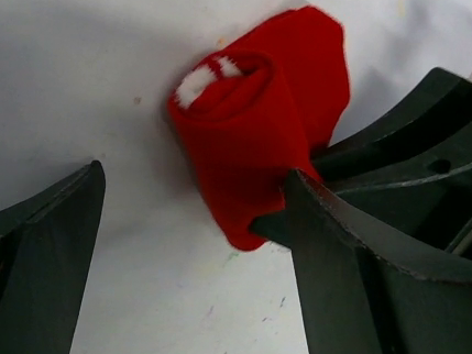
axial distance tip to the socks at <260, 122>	2 centimeters
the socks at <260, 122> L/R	Right
